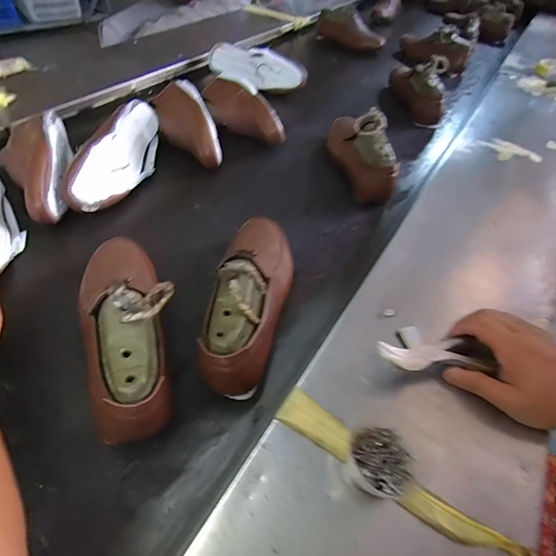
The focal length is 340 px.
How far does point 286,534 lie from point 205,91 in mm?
753

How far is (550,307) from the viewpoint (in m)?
0.44

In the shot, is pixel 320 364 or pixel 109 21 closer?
pixel 320 364

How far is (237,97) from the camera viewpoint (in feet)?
2.19

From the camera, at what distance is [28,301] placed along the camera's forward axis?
0.48m

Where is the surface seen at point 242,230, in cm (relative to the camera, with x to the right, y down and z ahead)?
(-5.0, -6.6, 47.8)

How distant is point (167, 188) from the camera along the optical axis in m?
0.60

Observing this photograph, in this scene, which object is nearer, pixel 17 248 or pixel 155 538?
pixel 155 538

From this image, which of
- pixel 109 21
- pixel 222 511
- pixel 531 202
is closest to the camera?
pixel 222 511

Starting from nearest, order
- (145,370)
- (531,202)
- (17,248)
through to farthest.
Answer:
(145,370), (17,248), (531,202)

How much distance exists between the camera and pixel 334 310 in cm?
46.7

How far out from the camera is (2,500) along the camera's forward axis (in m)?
0.21

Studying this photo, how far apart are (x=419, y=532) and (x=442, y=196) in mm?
491

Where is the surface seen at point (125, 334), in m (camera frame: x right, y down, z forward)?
(-0.138, 0.051, 0.311)

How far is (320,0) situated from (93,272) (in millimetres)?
1947

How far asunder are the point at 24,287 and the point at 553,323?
69.8cm

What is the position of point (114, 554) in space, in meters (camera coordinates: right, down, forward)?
(-0.134, 0.227, 0.282)

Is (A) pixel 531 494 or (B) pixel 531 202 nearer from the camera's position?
(A) pixel 531 494

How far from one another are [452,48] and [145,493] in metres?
1.35

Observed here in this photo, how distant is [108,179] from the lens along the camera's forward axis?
1.760ft

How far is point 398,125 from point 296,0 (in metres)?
2.00

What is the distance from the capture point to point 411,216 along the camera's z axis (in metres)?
0.50

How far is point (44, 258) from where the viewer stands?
20.35 inches
